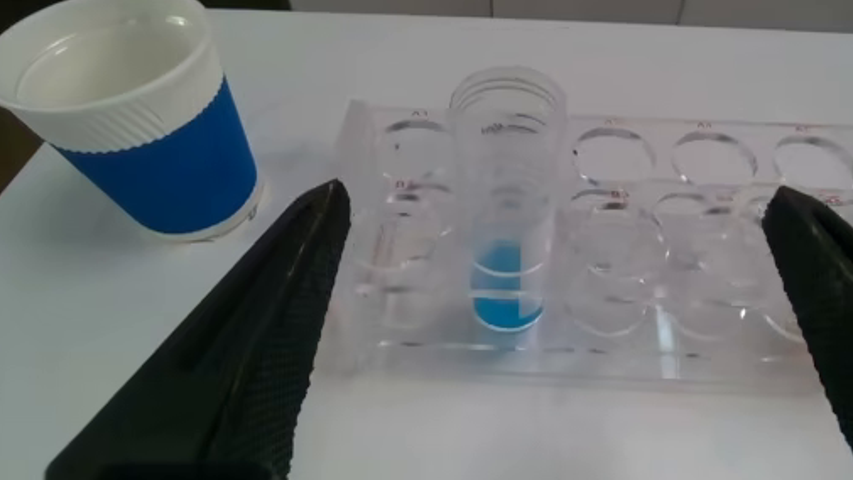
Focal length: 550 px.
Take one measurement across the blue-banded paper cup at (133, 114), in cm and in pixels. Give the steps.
Real size ≈ 7.6 cm
Opposite edges: (84, 174), (210, 24)
Size in the image = √((210 - 84)² + (174 - 24)²) = 196 px
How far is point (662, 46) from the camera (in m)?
0.346
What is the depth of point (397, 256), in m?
0.196
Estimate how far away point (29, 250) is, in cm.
25.4
